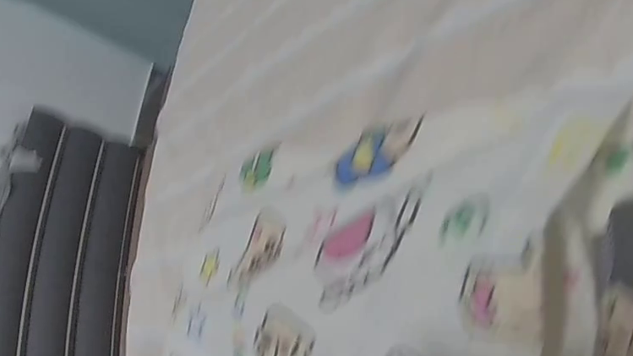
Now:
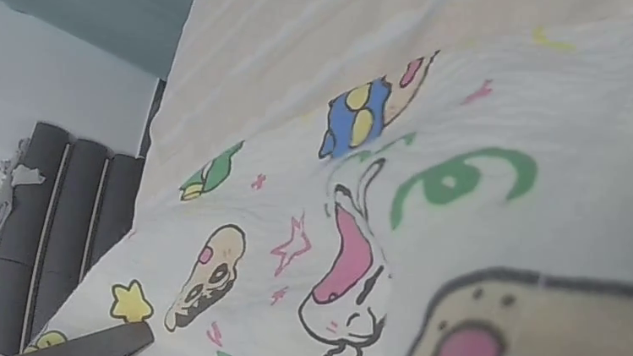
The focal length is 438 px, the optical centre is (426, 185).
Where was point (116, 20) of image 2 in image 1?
[111, 8]
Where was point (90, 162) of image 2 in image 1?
[85, 149]
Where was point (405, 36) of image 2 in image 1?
[392, 73]
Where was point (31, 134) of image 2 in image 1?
[27, 119]
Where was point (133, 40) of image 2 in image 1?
[128, 25]
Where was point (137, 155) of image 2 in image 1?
[132, 142]
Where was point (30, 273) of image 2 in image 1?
[28, 258]
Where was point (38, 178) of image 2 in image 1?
[35, 162]
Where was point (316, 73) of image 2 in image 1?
[315, 94]
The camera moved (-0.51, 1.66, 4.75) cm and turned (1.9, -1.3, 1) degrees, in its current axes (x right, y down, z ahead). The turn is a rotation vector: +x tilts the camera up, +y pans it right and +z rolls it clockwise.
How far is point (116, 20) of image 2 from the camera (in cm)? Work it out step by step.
Match in image 1: (111, 8)
Lens distortion: too large to triangulate
Estimated depth ≈ 163.2 cm
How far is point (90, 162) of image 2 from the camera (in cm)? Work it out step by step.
Match in image 1: (85, 149)
Lens distortion: too large to triangulate
Estimated depth ≈ 157.0 cm
